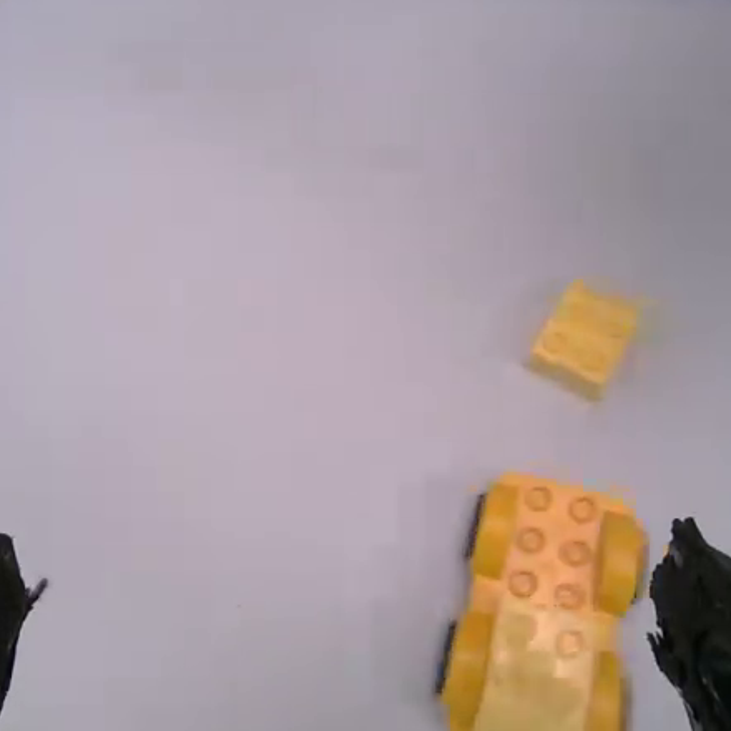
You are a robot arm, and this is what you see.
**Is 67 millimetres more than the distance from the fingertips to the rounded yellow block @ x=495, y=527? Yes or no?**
no

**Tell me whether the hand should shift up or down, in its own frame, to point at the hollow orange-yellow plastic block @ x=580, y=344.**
down

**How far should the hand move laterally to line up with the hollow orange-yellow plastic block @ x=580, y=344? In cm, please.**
10 right

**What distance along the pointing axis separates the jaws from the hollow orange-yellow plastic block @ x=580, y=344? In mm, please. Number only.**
168

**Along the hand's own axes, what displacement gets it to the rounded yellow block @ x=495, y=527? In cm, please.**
6 right / 9 down / 11 forward

